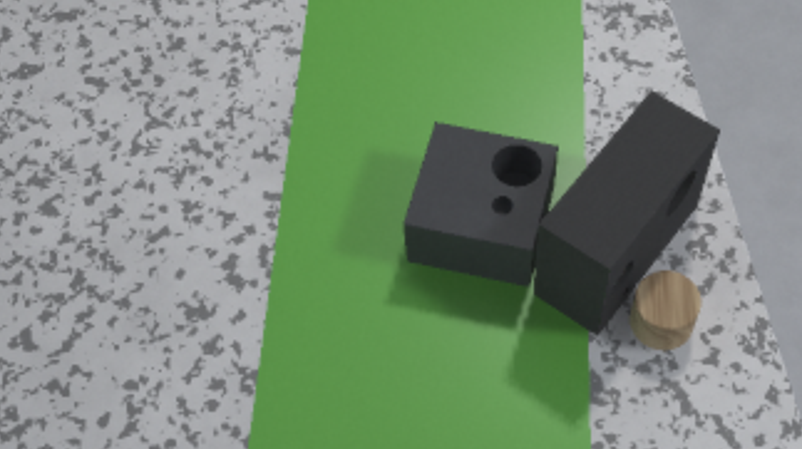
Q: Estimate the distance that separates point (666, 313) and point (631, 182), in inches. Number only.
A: 3.3
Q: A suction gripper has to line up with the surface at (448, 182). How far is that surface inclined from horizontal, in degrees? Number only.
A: 0
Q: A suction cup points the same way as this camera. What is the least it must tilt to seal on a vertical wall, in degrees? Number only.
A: 59
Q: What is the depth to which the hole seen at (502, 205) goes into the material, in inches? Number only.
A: 0.4
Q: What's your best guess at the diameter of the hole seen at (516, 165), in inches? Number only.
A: 1.3
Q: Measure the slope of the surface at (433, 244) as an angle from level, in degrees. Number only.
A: 89
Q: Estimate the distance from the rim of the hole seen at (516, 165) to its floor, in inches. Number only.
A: 1.3
